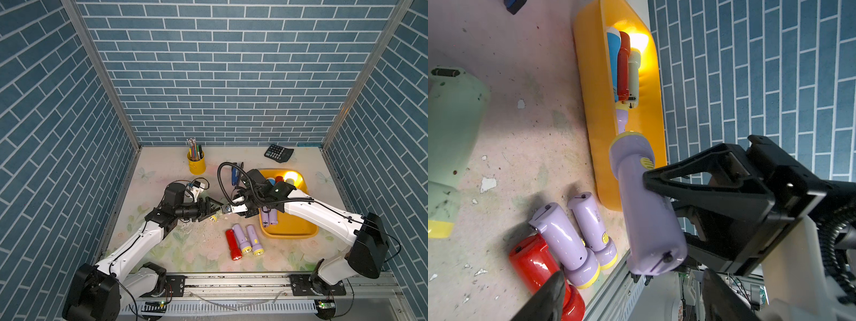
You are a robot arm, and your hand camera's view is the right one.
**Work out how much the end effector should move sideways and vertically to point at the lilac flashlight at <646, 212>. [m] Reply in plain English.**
Jog 0.009 m to the right and 0.008 m up.

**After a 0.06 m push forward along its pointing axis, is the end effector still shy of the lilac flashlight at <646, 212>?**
no

